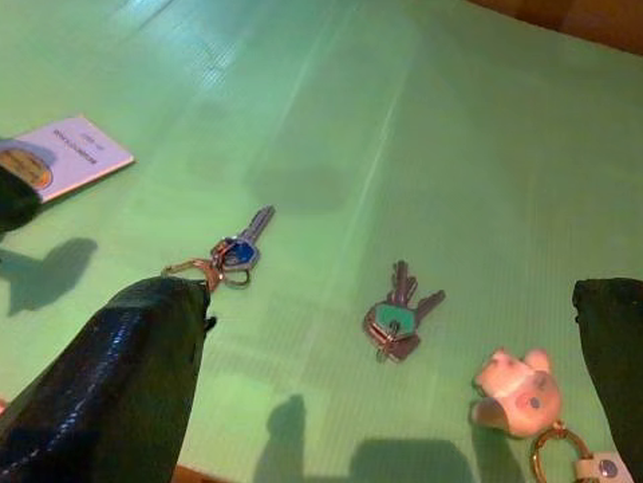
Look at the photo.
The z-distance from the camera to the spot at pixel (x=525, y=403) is 22 centimetres.
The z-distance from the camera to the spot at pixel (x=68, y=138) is 30 centimetres.
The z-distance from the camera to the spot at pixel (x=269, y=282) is 26 centimetres.
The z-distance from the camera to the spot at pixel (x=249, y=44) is 39 centimetres.
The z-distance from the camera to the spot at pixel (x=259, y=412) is 22 centimetres.
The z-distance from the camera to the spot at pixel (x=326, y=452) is 22 centimetres.
